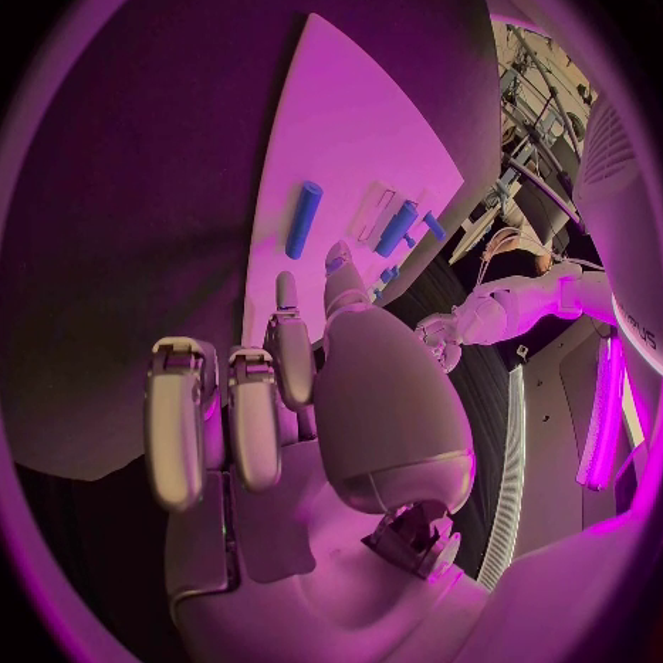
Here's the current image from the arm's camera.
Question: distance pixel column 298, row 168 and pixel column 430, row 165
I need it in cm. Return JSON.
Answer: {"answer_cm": 18.4}

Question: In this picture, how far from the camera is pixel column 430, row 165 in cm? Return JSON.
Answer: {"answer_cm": 18.4}

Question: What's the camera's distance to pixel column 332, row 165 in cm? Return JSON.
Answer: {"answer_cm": 11.8}

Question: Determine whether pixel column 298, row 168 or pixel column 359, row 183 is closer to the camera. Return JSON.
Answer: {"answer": "pixel column 298, row 168"}

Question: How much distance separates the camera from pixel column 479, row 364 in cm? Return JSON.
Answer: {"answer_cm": 172.1}

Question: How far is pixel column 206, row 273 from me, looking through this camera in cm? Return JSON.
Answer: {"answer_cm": 11.9}

